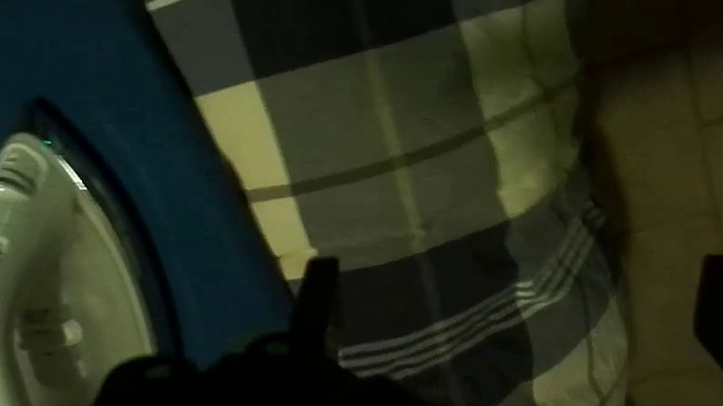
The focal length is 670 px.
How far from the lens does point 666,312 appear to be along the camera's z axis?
1252mm

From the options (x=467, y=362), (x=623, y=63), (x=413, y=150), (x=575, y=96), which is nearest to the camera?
(x=413, y=150)

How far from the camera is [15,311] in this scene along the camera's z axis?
0.390 metres

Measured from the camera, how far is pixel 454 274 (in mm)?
499

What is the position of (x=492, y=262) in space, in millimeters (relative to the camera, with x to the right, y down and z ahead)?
(102, 46, 513)

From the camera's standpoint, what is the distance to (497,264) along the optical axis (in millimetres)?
517

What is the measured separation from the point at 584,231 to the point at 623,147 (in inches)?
23.50

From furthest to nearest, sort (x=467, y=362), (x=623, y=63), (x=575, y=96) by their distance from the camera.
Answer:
(x=623, y=63), (x=575, y=96), (x=467, y=362)

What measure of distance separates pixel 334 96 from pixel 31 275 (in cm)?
21.3

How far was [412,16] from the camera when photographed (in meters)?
0.448

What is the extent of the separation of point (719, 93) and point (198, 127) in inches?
38.06

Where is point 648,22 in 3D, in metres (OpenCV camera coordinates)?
(0.473, -0.298, 1.071)

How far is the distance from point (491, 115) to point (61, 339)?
328mm

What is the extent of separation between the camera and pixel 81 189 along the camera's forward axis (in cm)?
43.8

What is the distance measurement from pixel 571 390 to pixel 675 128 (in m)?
0.703

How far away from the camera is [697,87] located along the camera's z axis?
43.18 inches

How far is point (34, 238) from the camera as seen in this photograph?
40.4cm

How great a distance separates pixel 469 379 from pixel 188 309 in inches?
8.78

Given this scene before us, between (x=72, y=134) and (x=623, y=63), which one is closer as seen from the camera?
(x=72, y=134)

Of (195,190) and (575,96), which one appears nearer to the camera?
(195,190)

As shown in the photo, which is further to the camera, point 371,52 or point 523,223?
point 523,223

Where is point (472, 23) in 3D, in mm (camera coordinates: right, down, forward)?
(80, -130, 477)

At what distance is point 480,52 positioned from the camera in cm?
48.4
